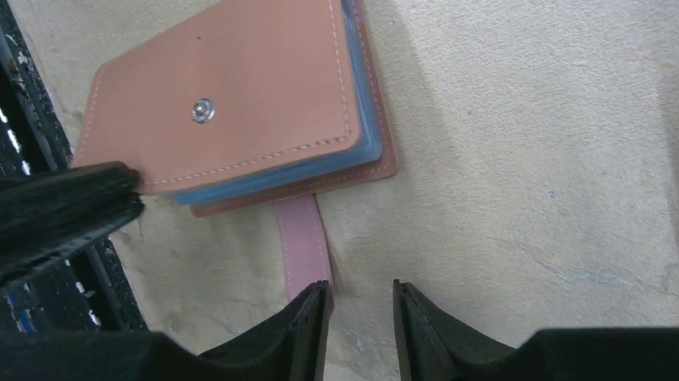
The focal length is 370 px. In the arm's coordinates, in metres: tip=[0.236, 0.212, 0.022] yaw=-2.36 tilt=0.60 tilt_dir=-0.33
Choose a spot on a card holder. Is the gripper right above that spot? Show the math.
Card holder: pixel (265, 58)
Where the gripper would land: (372, 280)
Gap right in the image: about -0.023 m
Gap up in the image: about 0.088 m
Image right, in the arm's axes = (cos(yaw), sin(yaw)) = (cos(-2.36), sin(-2.36)) = (-0.710, -0.704)
Image up, in the arm's axes = (-sin(yaw), cos(yaw)) = (0.704, -0.710)
Move = gap right * image right + gap up * image up = -0.023 * (-0.710, -0.704) + 0.088 * (0.704, -0.710) = (0.078, -0.046) m
Goal = tip + move = (0.236, 0.212) + (0.078, -0.046) = (0.314, 0.166) m
Distance to move = sqrt(0.078^2 + (-0.046)^2) = 0.091 m
Lined up (within 0.02 m)? 0.091 >= 0.02, so no
